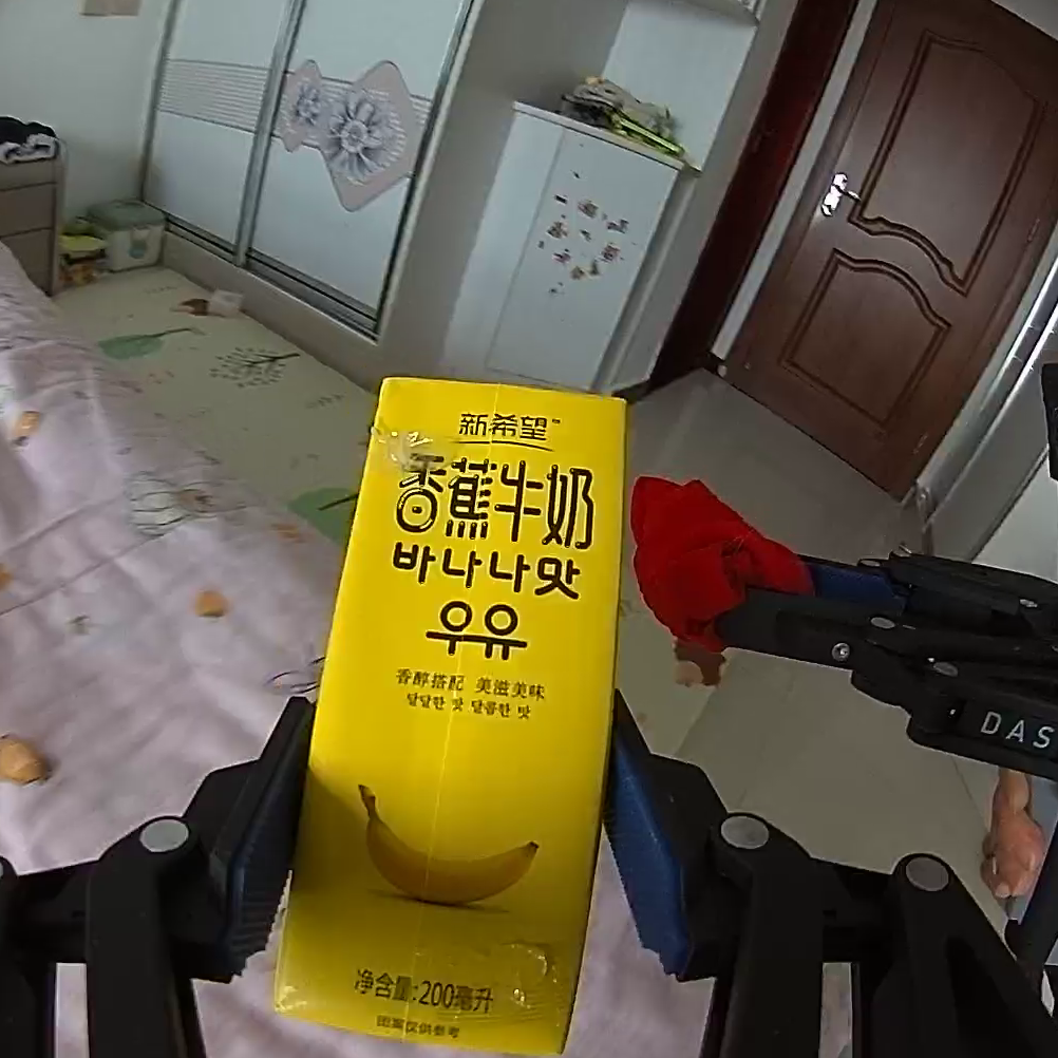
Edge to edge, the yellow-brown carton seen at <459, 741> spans 4.6 cm.
